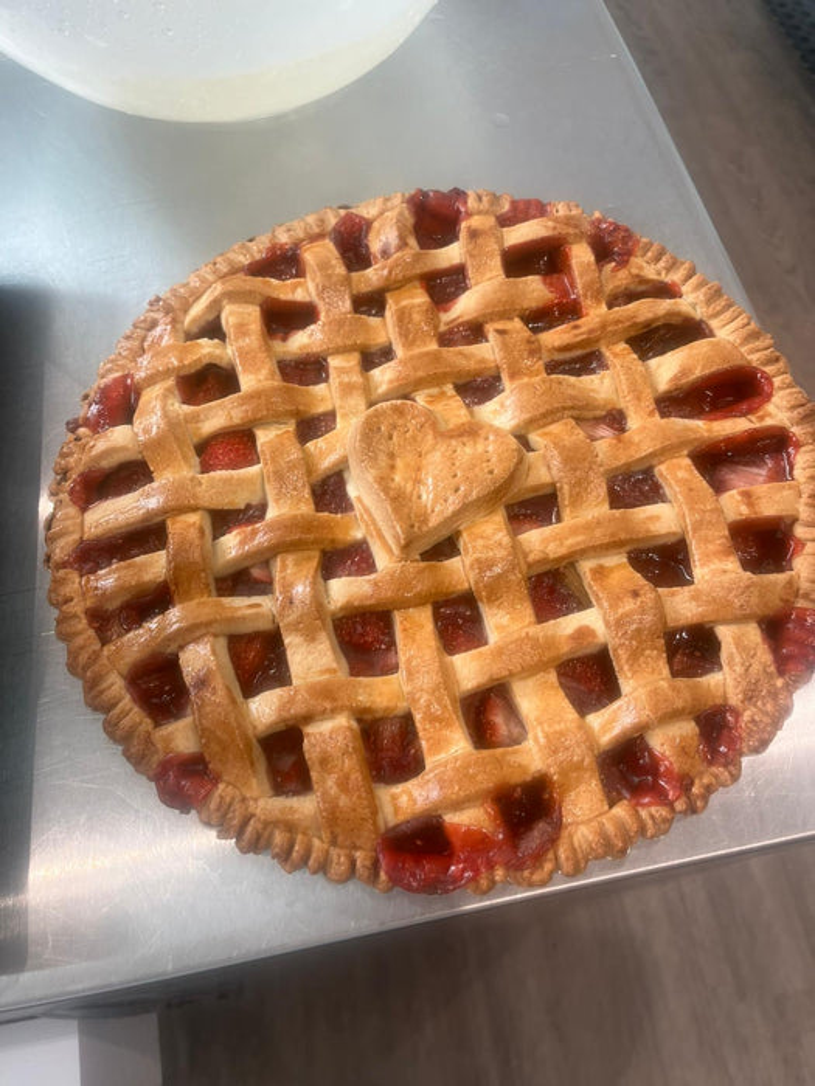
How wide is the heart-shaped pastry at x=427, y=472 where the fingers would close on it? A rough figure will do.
6 cm or so.
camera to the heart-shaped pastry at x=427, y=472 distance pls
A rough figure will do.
Maybe 43 cm.
